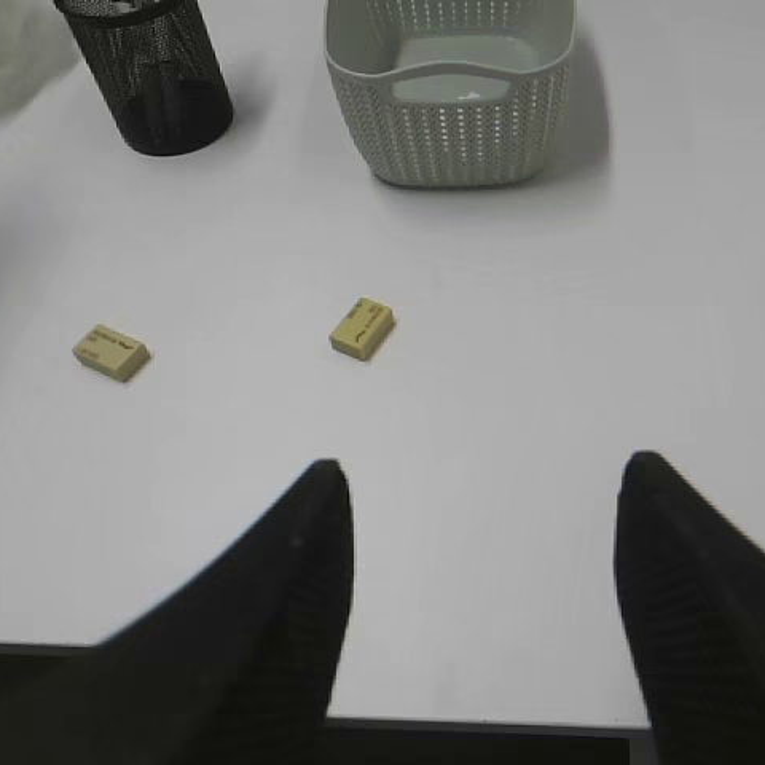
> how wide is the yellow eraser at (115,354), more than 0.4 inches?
Yes
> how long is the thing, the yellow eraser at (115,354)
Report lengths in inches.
In the real world, the longest dimension of the yellow eraser at (115,354) is about 1.4 inches.
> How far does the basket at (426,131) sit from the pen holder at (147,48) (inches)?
In the real scene, the pen holder at (147,48) and the basket at (426,131) are separated by 7.1 inches, point to point.
